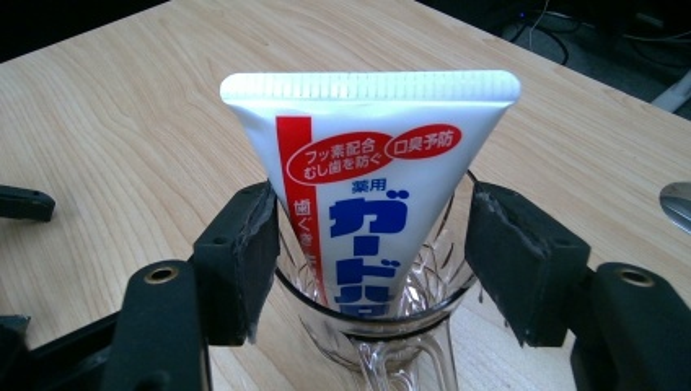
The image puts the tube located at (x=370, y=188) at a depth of 7.0 cm.
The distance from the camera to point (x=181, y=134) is 29.3 cm.
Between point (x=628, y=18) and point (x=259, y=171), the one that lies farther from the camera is point (x=628, y=18).
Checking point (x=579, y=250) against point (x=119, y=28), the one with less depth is point (x=579, y=250).
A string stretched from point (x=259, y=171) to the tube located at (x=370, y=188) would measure 20.6 cm.
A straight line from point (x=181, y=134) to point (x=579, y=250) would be 29.5 cm long.
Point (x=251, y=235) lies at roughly 7.5 cm from the camera.
